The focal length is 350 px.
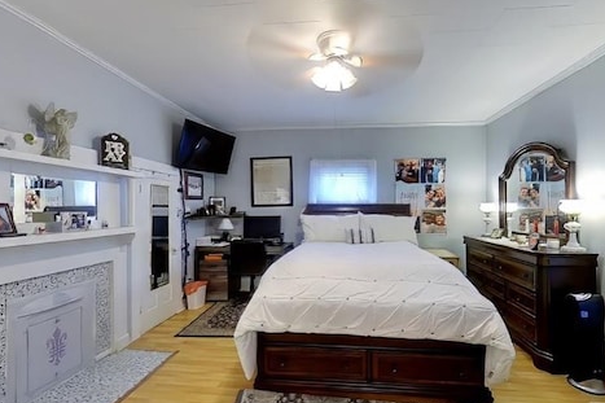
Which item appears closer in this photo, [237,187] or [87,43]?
[87,43]

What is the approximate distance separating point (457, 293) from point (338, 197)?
10.4 ft

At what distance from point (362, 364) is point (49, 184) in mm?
2592

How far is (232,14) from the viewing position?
2.32 metres

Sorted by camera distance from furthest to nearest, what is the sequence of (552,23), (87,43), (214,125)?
(214,125) → (87,43) → (552,23)

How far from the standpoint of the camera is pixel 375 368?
94.2 inches

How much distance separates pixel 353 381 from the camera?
242 centimetres

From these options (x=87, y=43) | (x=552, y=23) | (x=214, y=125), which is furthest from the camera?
(x=214, y=125)

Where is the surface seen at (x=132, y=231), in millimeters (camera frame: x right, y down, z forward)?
(-1551, 280, 3350)

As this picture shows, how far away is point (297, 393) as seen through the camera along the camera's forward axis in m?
2.47

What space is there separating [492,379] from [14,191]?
132 inches

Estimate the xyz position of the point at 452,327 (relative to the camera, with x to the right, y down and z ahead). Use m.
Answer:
(0.99, 0.83, 2.22)

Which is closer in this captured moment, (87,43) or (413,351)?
(413,351)

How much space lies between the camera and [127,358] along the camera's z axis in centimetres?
318

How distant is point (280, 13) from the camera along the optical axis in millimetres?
2273

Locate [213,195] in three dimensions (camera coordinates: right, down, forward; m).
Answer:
(-1.40, -0.10, 5.70)

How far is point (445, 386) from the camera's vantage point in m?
2.28

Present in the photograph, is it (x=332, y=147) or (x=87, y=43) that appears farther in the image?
(x=332, y=147)

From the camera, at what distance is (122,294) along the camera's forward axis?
11.3 ft

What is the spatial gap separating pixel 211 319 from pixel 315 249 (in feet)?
5.07

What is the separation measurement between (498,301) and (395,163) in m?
2.50

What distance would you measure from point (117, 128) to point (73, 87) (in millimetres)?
576

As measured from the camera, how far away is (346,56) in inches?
107
